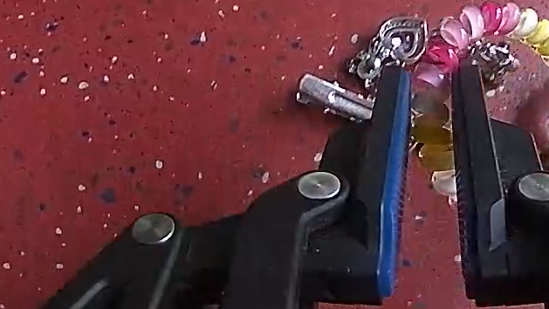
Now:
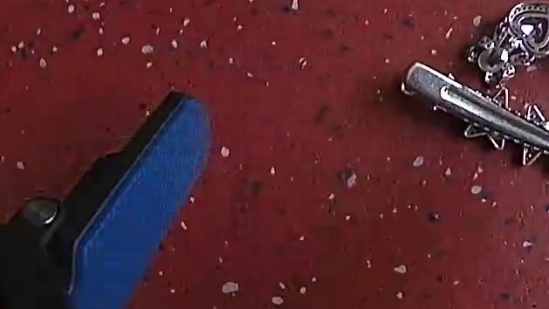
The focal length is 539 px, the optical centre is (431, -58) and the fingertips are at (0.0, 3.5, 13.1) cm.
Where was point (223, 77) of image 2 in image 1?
[150, 103]
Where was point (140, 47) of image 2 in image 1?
[77, 84]
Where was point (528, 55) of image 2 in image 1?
[399, 62]
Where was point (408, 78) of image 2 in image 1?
[300, 88]
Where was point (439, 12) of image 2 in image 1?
[322, 34]
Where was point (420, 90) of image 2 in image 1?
[312, 97]
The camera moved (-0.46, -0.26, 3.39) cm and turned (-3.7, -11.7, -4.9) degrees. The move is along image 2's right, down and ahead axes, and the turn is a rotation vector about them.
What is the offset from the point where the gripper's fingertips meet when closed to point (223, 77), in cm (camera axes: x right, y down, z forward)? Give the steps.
In image 1: (150, 103)
Lens distortion: too large to triangulate
Estimated depth ≈ 14.4 cm
Right of the camera ≈ -6.0 cm
Down from the camera ≈ 3.9 cm
From the fingertips = (right, down, depth) − fingertips = (-6.0, 3.9, 14.4) − (0.0, 3.5, 13.1) = (-6.0, 0.4, 1.3) cm
Between the fingers? no
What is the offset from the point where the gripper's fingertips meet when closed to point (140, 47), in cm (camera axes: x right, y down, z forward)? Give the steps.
In image 1: (77, 84)
Lens distortion: too large to triangulate
Estimated depth ≈ 14.5 cm
Right of the camera ≈ -8.9 cm
Down from the camera ≈ 3.2 cm
From the fingertips = (right, down, depth) − fingertips = (-8.9, 3.2, 14.5) − (0.0, 3.5, 13.1) = (-8.9, -0.3, 1.4) cm
Between the fingers? no
